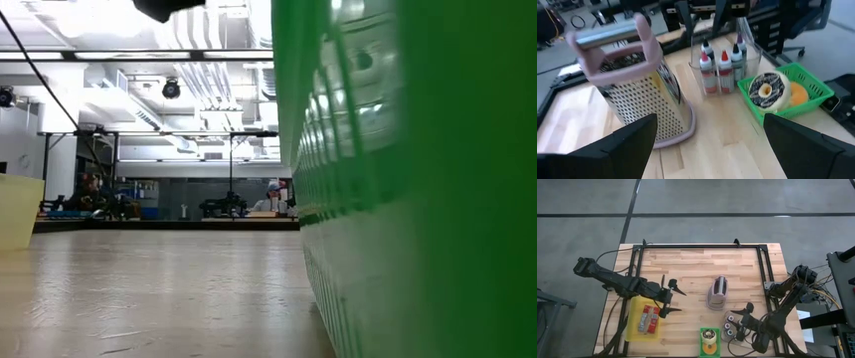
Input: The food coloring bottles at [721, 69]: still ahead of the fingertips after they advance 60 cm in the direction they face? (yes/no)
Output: No.
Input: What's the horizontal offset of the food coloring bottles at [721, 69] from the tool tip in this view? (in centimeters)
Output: 4.4 cm to the right.
